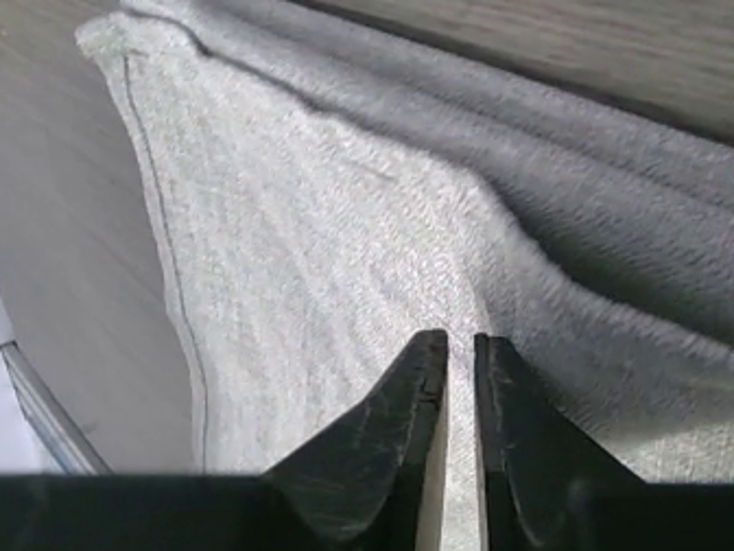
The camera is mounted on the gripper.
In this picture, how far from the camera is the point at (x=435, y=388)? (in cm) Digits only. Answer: 12.5
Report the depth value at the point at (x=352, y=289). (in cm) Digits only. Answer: 21.9
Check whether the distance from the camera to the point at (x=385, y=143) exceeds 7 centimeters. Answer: yes
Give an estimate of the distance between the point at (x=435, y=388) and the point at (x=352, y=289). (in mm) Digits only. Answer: 96
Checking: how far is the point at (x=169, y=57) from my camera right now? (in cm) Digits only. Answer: 24.0
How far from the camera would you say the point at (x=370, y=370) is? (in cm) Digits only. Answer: 22.6
